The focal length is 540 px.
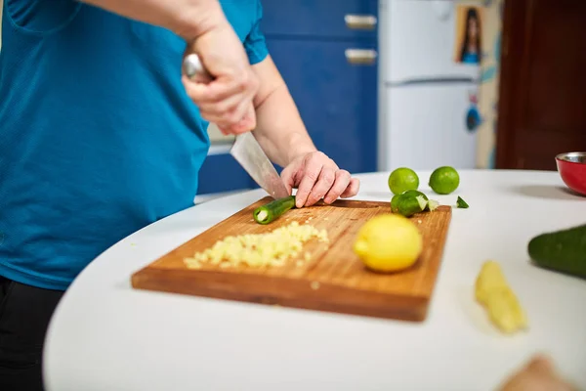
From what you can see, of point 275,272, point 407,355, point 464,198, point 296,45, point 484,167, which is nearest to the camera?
point 407,355

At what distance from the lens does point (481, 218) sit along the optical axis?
1.15 m

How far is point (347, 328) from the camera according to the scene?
0.69 metres

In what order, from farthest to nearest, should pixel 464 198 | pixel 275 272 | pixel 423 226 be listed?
pixel 464 198
pixel 423 226
pixel 275 272

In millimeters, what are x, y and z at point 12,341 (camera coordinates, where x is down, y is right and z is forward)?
(288, -554, 1075)

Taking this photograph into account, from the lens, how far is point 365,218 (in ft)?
3.72

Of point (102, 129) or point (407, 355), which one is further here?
point (102, 129)

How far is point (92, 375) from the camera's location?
610 mm

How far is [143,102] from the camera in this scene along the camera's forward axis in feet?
3.77

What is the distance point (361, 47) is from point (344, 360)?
288 centimetres

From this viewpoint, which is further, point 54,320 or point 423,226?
point 423,226

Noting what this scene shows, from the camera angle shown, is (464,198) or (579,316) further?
(464,198)

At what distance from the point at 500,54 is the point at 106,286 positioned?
385 cm

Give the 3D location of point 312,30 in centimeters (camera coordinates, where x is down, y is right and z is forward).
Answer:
(-93, 11, 309)

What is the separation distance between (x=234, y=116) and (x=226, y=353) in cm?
44

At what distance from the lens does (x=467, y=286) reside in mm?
787

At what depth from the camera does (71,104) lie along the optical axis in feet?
3.58

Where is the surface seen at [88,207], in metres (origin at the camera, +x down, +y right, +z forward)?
(0.03, -0.43, 1.14)

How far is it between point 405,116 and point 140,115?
8.34 ft

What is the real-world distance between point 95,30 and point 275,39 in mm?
1973

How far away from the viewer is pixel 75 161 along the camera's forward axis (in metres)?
1.11

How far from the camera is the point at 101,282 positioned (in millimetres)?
850

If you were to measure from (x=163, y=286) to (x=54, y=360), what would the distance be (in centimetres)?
21
